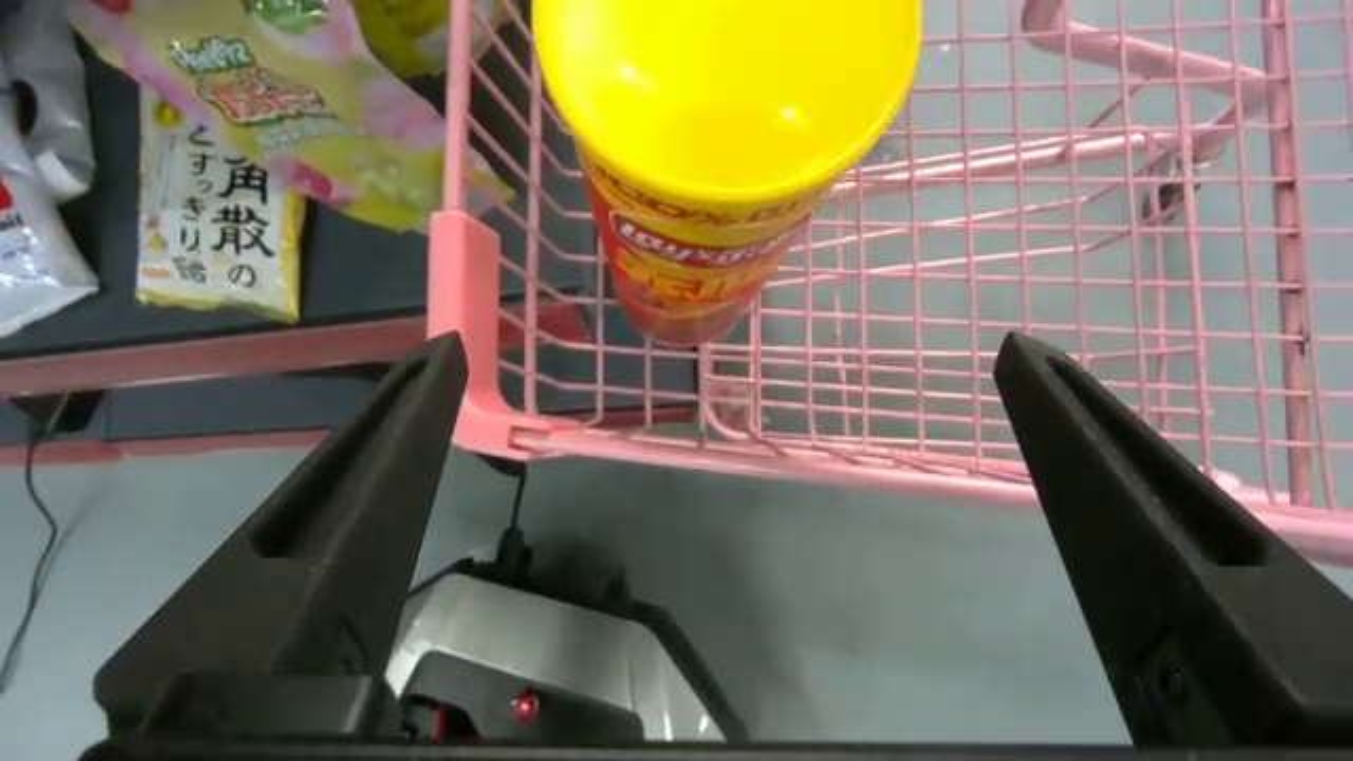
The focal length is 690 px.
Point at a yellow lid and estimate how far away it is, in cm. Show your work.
Location: (730, 96)
Edges: (557, 101), (901, 101)
Span in pixels = 901 - 557 = 344 px
Physical span ≈ 5.7 cm
Depth = focal length × physical span / span in pixels = 690 × 5.7 / 344 = 11.4 cm
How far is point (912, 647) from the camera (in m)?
0.901
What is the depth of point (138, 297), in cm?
50.0
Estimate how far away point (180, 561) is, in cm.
107.0
